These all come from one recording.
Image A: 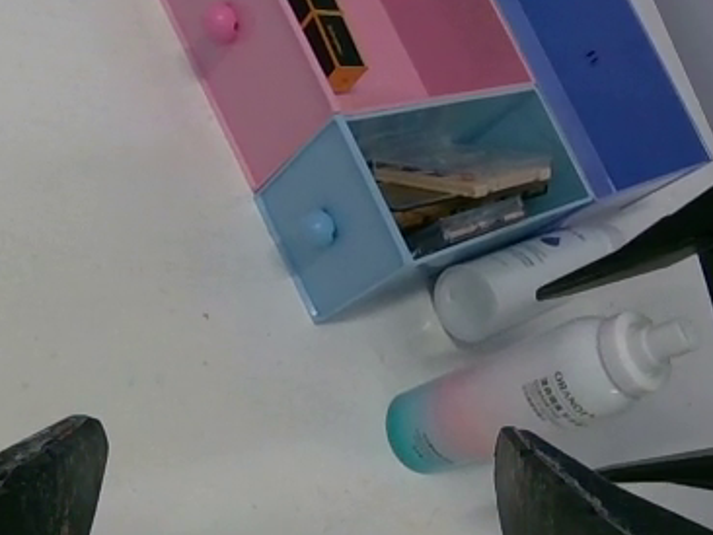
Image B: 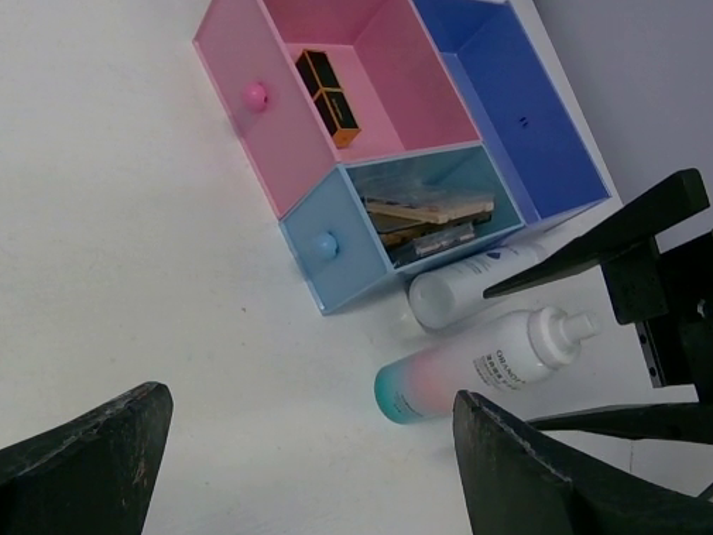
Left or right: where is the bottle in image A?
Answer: Right
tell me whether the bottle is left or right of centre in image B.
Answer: Right
